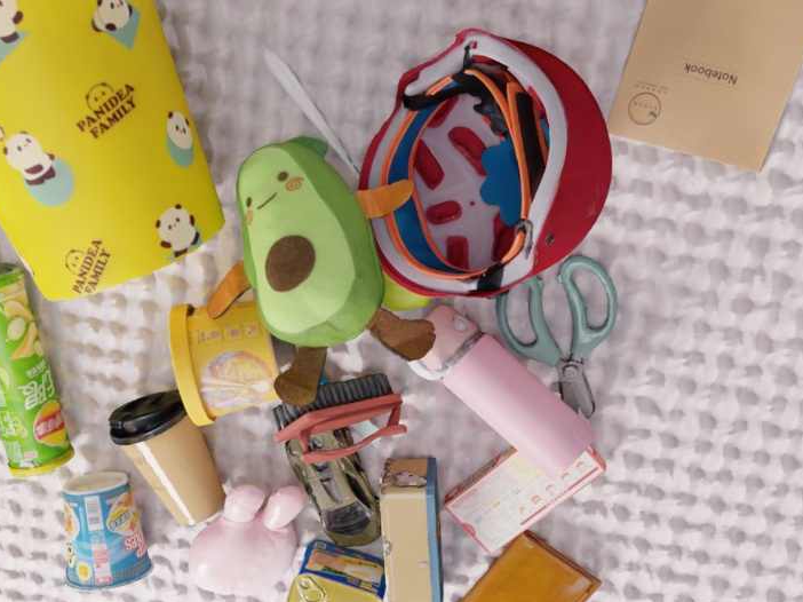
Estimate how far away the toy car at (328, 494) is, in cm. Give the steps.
Opposite edges: (316, 435), (362, 546)
Physical size parallel to the image plane ≈ 12.8 cm
Apparent size = √((362 − 316)² + (546 − 435)²) = 120 px
Focal length ≈ 1050 px
Depth = focal length × physical size / apparent size = 1050 × 12.8 / 120 = 112.0 cm
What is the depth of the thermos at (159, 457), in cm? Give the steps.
Opposite edges: (135, 399), (207, 519)
Physical size parallel to the image plane ≈ 14.8 cm
Apparent size = √((207 − 135)² + (519 − 399)²) = 140 px
Depth = focal length × physical size / apparent size = 1050 × 14.8 / 140 = 111.0 cm
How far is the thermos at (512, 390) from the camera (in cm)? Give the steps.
Opposite edges: (426, 317), (590, 446)
Physical size parallel to the image plane ≈ 20.2 cm
Apparent size = √((590 − 426)² + (446 − 317)²) = 209 px
Depth = focal length × physical size / apparent size = 1050 × 20.2 / 209 = 101.5 cm
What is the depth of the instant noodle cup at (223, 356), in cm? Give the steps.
Opposite edges: (202, 307), (202, 426)
Physical size parallel to the image plane ≈ 11.5 cm
Apparent size = 426 − 307 = 119 px
Depth = focal length × physical size / apparent size = 1050 × 11.5 / 119 = 101.5 cm
